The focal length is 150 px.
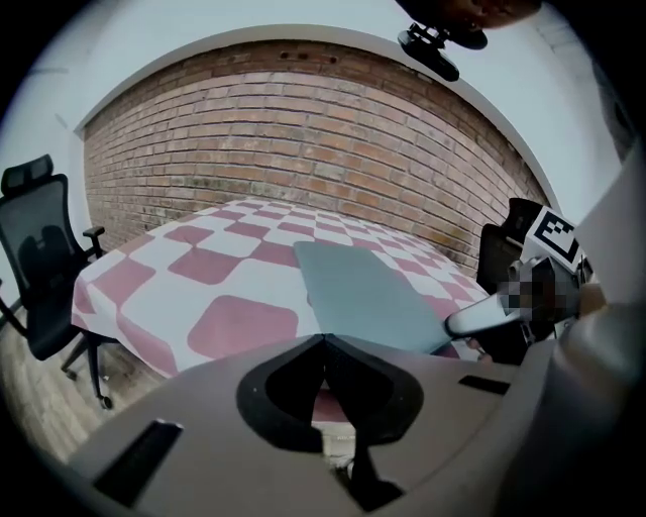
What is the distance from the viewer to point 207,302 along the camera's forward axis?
12.2 centimetres

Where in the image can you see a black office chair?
(39, 263)

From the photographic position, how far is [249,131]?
0.462m

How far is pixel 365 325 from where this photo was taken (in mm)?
133

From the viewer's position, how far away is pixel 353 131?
463 mm

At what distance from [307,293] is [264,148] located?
2.007 feet

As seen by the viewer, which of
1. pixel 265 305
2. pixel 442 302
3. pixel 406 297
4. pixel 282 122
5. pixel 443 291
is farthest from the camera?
pixel 282 122

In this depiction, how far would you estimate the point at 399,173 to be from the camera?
525mm

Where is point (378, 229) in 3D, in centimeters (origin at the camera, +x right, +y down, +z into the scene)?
(20.8, -11.1, 54.7)

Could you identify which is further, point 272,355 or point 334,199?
point 334,199

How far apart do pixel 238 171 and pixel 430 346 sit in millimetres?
769

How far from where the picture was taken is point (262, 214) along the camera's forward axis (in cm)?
39.3

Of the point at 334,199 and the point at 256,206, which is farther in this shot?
the point at 334,199

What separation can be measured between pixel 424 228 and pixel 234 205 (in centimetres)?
77.5

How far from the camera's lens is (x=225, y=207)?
0.386 m

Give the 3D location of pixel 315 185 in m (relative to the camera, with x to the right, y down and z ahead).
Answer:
(-0.028, -0.292, 0.565)

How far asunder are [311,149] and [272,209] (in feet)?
0.932

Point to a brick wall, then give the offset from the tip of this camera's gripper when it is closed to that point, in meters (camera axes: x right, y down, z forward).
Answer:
(302,151), offset (-0.085, -0.462, 0.396)

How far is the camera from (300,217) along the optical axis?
443 mm
